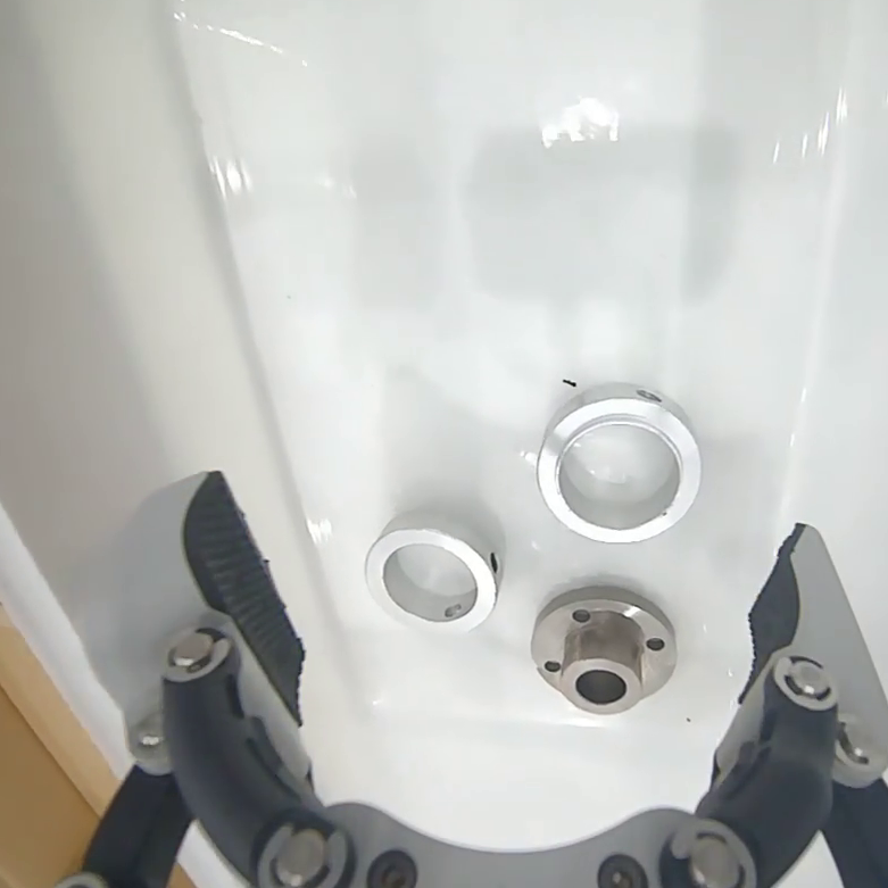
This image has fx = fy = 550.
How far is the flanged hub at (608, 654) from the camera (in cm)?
20.0
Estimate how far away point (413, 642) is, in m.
0.236
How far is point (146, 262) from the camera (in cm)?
17.5
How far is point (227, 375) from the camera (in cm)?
18.9
